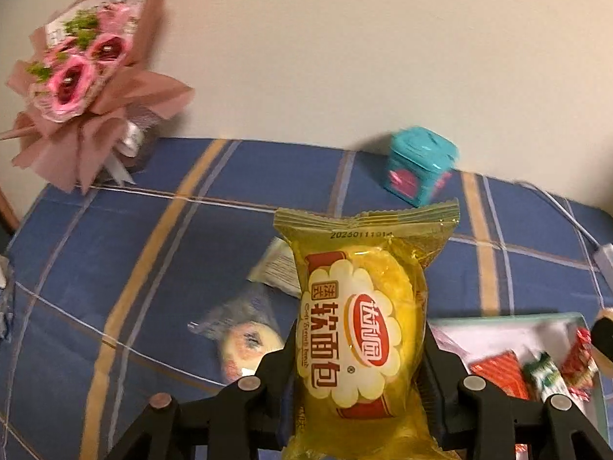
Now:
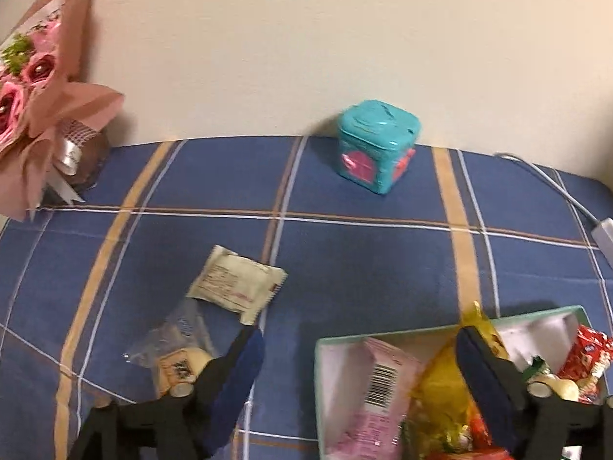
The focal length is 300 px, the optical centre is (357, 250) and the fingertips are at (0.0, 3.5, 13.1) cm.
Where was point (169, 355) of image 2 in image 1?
[238, 327]
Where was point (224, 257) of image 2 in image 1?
[286, 248]
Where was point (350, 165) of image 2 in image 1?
[396, 181]
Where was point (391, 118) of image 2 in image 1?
[435, 144]
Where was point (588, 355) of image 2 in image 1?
[585, 352]
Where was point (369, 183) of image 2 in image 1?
[411, 198]
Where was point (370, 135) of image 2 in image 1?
[417, 157]
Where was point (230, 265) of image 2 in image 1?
[292, 255]
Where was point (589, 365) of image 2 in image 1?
[586, 360]
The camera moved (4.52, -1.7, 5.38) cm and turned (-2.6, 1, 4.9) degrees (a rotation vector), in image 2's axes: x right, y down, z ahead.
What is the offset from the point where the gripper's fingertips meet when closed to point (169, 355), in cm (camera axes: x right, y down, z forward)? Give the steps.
Same point in image 1: (238, 327)
Lens distortion: too large to triangulate
Depth by eye ≈ 18.8 cm
Right of the camera ≈ -14.5 cm
Down from the camera ≈ 8.1 cm
From the fingertips = (right, down, depth) - fingertips = (-14.5, 8.1, 18.8) - (0.0, 3.5, 13.1) = (-14.5, 4.6, 5.7) cm
If I closed now, would that point be between the fingertips? no
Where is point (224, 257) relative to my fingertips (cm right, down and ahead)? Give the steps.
Same point in image 1: (286, 248)
Lens distortion: too large to triangulate
Depth by eye ≈ 27.6 cm
Right of the camera ≈ -13.1 cm
Down from the camera ≈ 0.6 cm
From the fingertips = (right, down, depth) - fingertips = (-13.1, 0.6, 27.6) - (0.0, 3.5, 13.1) = (-13.1, -2.9, 14.5) cm
If I closed now, would that point be between the fingertips? no
